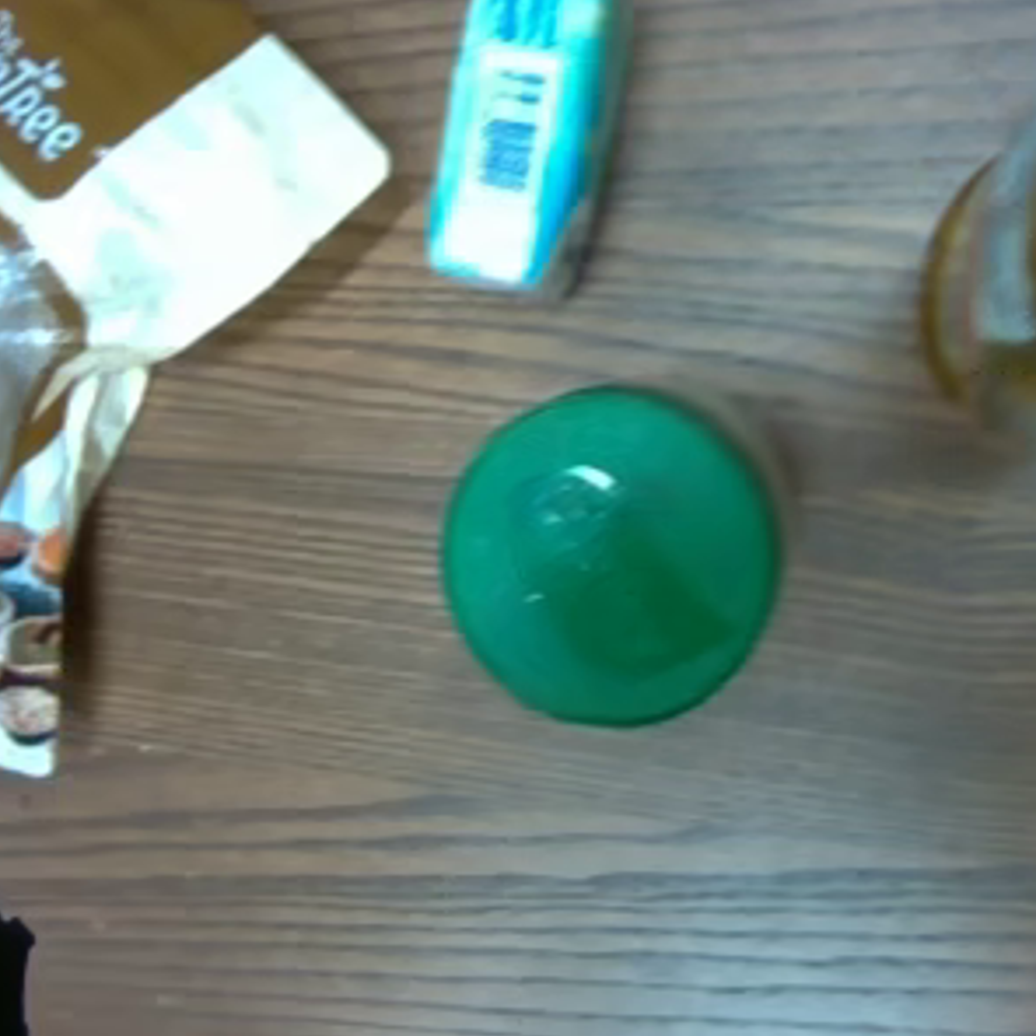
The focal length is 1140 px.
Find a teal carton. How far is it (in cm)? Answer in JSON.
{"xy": [544, 33], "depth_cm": 23.4}
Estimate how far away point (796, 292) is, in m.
0.28
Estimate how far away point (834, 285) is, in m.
0.28
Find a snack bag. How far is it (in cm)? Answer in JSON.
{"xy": [99, 159], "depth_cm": 25.7}
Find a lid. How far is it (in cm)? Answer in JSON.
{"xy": [614, 523], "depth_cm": 21.4}
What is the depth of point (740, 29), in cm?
27.5
